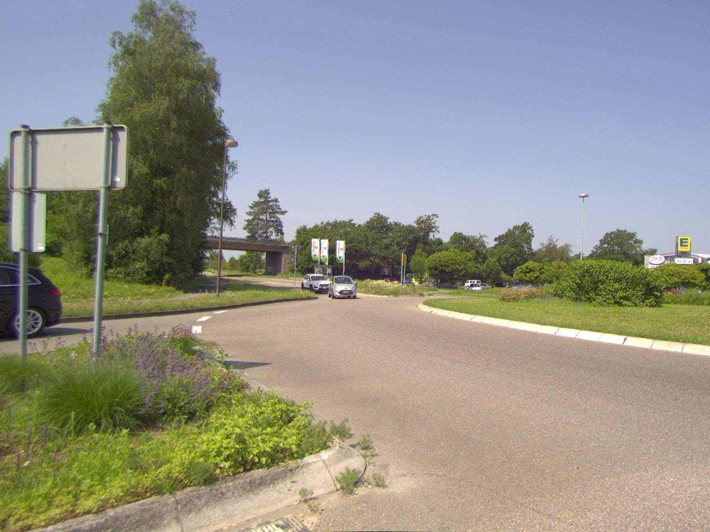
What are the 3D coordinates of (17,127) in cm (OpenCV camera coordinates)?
(-423, -168, 578)

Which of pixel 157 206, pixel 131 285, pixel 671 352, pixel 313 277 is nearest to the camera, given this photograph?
pixel 671 352

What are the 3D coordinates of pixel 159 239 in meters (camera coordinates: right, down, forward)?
(-12.53, -1.63, 29.08)

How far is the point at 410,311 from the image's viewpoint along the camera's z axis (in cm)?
1410

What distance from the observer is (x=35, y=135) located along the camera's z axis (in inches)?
229

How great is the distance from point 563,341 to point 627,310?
5.88 meters

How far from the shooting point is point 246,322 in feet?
37.4

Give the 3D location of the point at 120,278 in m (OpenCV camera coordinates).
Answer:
(-14.38, 0.73, 27.83)

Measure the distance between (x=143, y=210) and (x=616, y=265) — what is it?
91.9ft

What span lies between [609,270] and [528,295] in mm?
3080

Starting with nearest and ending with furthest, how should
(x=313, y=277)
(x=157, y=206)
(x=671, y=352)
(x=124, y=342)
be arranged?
(x=124, y=342) → (x=671, y=352) → (x=157, y=206) → (x=313, y=277)

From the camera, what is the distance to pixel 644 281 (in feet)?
52.8

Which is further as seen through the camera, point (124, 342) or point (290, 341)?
point (290, 341)

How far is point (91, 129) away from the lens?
18.6ft

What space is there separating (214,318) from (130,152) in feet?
70.5

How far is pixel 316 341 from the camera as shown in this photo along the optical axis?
8.59m

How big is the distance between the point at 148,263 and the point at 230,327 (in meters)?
21.7

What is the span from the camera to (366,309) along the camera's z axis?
49.8 feet

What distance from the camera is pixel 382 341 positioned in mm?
8432

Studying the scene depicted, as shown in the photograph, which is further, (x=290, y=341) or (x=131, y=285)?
(x=131, y=285)

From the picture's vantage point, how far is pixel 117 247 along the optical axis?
2815 centimetres

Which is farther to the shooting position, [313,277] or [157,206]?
[313,277]

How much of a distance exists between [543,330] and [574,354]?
3085mm
